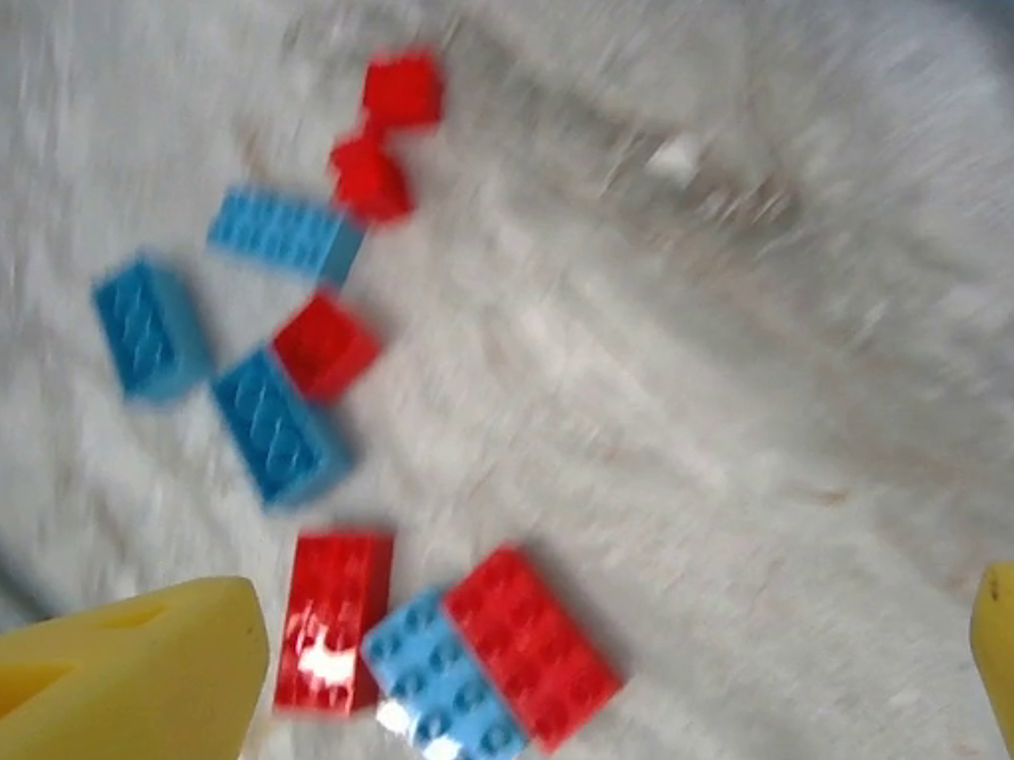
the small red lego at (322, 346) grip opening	4 centimeters
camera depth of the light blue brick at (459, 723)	26 centimeters
